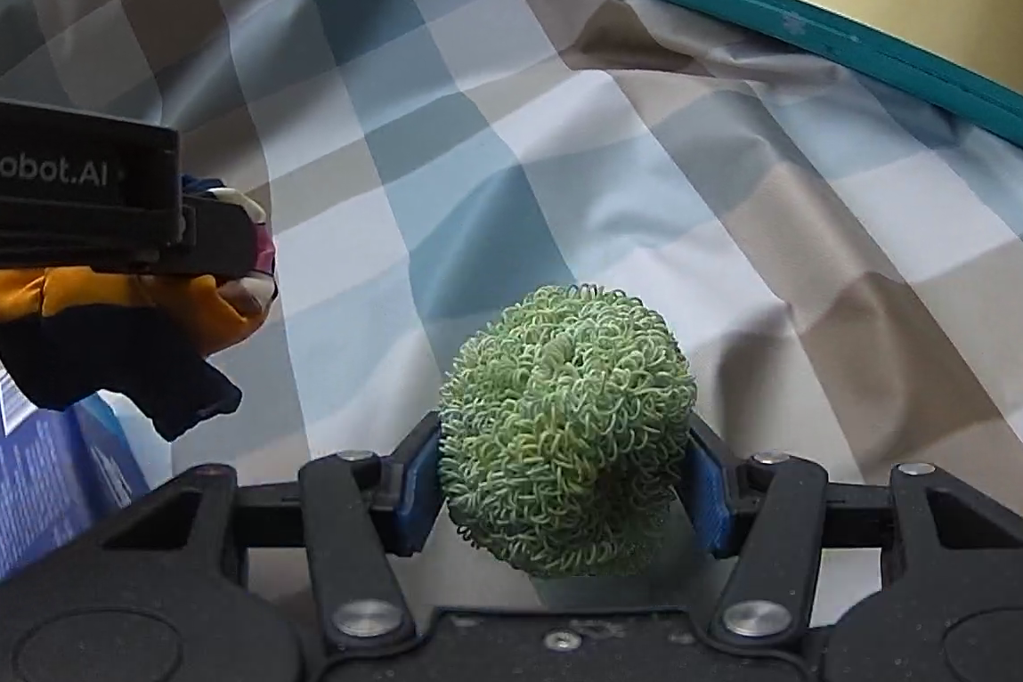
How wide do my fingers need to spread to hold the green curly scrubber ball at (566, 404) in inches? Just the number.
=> 1.8
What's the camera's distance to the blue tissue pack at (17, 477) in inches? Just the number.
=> 6.2
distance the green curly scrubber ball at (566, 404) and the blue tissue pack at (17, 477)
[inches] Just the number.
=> 7.8
